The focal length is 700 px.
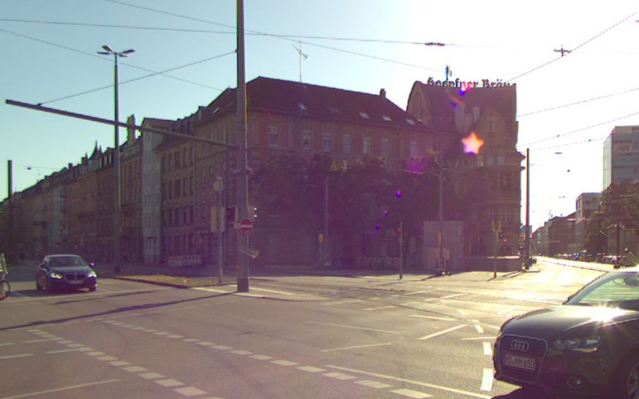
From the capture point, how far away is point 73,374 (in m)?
8.92

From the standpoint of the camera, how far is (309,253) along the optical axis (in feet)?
245

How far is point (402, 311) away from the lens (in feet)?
57.6

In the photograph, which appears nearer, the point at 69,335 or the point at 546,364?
the point at 546,364

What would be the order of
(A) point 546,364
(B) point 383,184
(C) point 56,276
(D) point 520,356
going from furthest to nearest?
(B) point 383,184, (C) point 56,276, (D) point 520,356, (A) point 546,364

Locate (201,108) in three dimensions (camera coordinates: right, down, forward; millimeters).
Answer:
(-13046, -9718, 80478)

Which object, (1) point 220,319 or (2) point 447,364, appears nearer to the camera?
(2) point 447,364

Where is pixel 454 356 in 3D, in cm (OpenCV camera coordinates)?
(196, 217, 1001)

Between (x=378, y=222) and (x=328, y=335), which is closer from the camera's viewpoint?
(x=328, y=335)

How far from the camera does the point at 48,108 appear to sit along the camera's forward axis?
77.3ft

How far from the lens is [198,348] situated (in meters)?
11.2

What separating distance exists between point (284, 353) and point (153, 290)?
1734 cm

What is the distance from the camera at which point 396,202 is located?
232 ft

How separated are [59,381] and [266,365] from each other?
2.55 m

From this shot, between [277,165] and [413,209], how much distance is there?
14.7 m

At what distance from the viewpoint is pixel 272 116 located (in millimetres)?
73193

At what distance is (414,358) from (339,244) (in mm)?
66930

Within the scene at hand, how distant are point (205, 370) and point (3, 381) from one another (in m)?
2.37

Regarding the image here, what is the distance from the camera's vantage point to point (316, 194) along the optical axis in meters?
64.4

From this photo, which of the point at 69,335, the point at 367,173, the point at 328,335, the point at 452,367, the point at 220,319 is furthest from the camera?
the point at 367,173

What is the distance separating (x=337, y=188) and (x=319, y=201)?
2.65 meters

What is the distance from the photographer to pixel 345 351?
10.6 meters

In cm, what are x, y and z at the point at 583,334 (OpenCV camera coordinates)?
(255, 125, 662)
